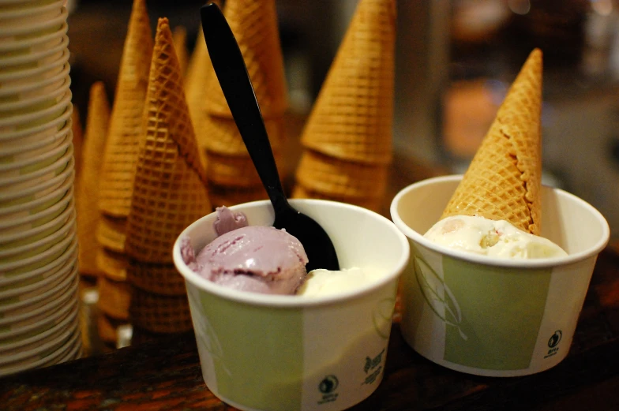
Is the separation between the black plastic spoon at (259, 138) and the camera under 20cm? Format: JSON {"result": false}
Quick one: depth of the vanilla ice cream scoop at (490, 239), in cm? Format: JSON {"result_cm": 38.2}
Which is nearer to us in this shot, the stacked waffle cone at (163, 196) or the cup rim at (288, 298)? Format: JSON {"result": "cup rim"}
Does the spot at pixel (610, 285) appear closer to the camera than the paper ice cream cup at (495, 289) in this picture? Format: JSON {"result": false}
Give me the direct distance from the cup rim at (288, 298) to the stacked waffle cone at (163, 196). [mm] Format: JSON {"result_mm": 126}
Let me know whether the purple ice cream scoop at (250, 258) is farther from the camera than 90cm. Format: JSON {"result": false}
